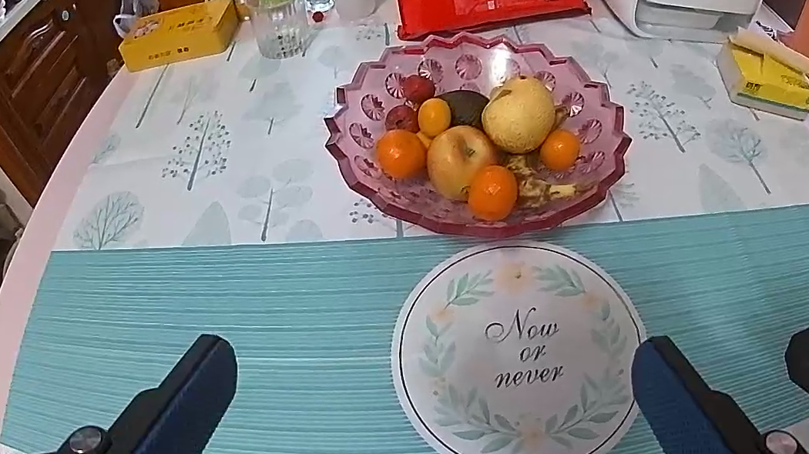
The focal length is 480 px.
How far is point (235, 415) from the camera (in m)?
0.319
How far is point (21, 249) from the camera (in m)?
0.417
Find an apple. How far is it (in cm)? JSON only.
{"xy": [459, 151], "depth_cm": 40.5}
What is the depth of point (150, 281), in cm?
39.5
